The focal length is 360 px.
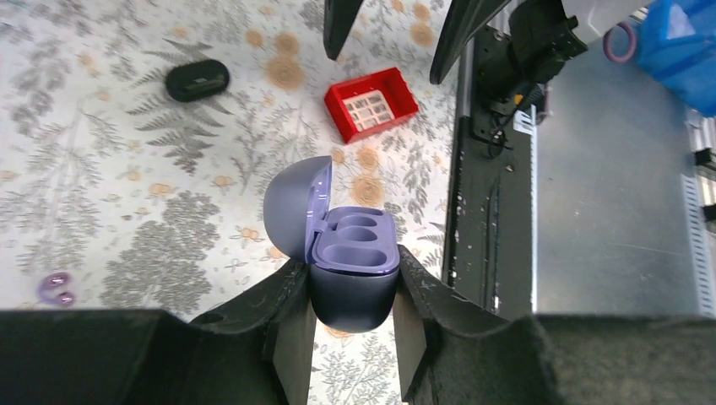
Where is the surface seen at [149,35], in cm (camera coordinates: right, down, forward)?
(-22.8, -18.6, 38.9)

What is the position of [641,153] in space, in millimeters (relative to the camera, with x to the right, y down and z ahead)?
(492, -92, 628)

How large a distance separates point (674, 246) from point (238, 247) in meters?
0.687

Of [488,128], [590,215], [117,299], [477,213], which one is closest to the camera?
[117,299]

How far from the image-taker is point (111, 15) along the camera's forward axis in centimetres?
38.1

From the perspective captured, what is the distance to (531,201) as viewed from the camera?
1.676ft

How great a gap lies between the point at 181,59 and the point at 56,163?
161 mm

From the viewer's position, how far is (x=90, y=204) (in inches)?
13.09

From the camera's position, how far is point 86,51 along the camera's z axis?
14.30 inches

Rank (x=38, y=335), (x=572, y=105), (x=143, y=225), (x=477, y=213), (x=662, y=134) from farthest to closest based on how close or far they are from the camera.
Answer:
(x=662, y=134) → (x=572, y=105) → (x=477, y=213) → (x=143, y=225) → (x=38, y=335)

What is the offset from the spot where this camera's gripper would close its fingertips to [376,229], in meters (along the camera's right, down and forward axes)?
(0.008, -0.010, -0.021)

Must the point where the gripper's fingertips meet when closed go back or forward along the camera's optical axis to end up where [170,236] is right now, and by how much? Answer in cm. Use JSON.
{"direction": "forward", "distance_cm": 19.9}

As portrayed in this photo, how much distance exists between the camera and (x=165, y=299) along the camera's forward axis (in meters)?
0.334

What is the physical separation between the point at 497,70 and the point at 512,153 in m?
0.117

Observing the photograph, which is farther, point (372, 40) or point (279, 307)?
point (372, 40)

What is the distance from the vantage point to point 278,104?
16.57 inches

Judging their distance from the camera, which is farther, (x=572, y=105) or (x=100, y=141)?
(x=572, y=105)

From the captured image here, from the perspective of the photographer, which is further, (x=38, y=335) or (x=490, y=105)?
(x=490, y=105)

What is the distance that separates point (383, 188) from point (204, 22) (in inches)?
11.15

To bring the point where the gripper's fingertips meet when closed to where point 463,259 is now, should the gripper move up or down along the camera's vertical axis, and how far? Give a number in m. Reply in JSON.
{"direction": "down", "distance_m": 0.048}

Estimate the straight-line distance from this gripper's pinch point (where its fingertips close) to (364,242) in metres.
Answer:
0.034

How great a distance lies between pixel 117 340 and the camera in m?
0.033

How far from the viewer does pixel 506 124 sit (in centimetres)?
51.4

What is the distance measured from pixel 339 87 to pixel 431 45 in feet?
0.635

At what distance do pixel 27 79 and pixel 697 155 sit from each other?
1.006m

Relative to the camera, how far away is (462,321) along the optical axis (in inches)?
2.86

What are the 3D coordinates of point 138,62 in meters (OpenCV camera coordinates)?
(-0.233, -0.151, 0.378)
